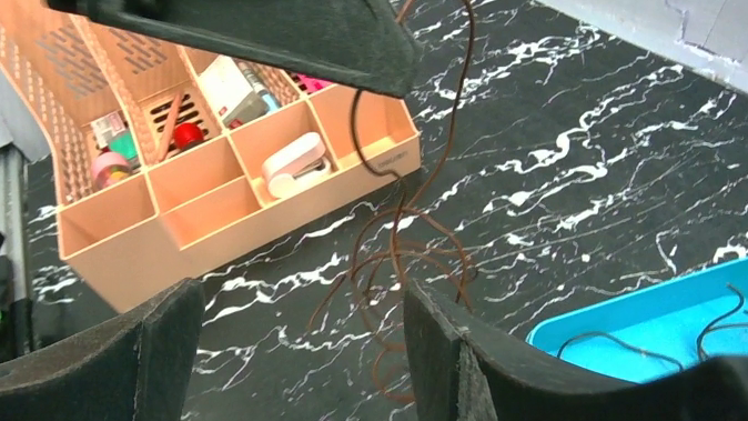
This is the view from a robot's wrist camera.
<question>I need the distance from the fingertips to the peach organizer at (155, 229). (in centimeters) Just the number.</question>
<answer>27.8</answer>
